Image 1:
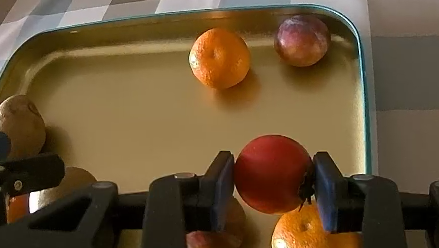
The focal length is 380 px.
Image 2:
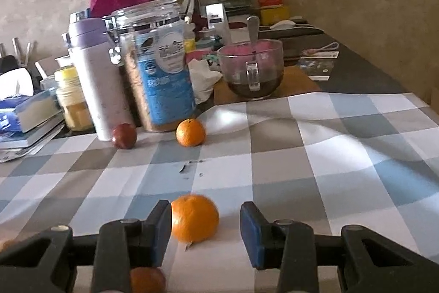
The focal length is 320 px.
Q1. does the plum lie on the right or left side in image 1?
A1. right

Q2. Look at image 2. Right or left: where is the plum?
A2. left

